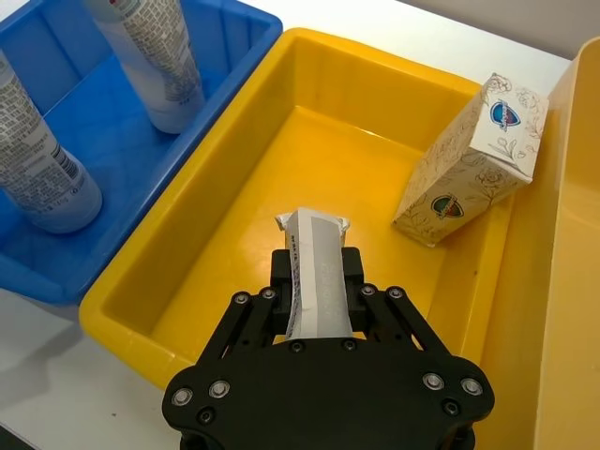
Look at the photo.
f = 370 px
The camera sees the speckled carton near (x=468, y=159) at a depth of 181 mm.
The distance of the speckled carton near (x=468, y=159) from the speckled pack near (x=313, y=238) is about 93 mm.
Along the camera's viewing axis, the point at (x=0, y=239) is 251 mm out.
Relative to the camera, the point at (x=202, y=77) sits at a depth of 313 mm.
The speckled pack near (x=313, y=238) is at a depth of 145 mm.
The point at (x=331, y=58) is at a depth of 259 mm.
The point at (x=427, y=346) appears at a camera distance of 127 mm.
